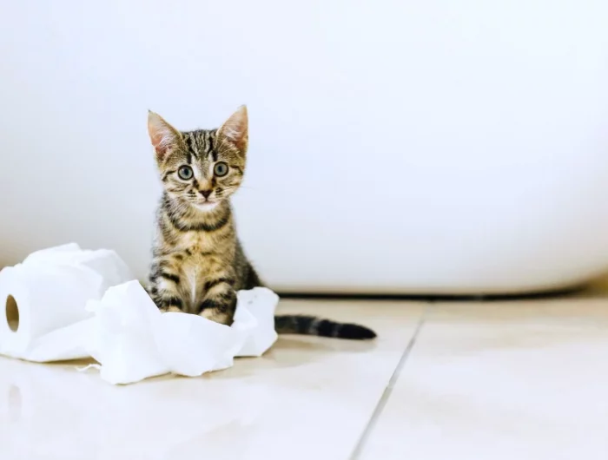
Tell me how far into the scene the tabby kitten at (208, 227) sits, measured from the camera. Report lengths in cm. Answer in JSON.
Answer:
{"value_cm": 96.5}
